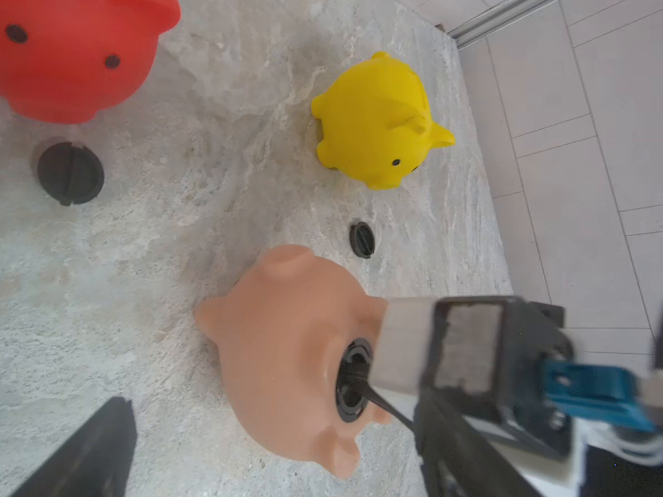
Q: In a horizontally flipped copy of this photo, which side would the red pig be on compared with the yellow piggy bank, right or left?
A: right
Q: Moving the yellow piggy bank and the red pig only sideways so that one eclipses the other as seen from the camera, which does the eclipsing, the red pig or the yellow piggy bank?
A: the red pig
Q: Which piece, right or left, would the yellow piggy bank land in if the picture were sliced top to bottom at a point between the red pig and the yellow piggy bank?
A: right
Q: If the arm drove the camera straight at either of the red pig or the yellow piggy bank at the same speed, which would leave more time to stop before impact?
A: the yellow piggy bank
